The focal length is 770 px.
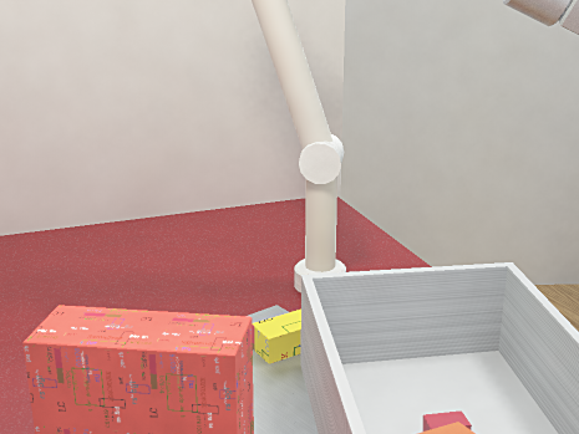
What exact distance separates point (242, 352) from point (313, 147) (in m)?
0.48

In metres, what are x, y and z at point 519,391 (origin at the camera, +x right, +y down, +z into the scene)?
(0.265, 0.201, 0.870)

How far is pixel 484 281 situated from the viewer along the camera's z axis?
0.92 meters

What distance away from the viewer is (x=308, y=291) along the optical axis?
0.85 meters

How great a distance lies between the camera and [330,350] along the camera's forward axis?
29.02 inches

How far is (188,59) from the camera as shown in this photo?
134.2 cm

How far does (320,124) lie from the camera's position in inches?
40.82

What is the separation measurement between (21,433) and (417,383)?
16.74 inches

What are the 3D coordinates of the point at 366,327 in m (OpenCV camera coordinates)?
(0.092, 0.132, 0.919)

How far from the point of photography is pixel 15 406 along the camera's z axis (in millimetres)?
874

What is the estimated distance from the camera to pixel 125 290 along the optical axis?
1137mm

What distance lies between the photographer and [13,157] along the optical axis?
4.256 ft

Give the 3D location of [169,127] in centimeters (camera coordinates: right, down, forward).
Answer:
(-20.5, -15.5, 137.0)

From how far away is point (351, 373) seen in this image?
91.3 centimetres
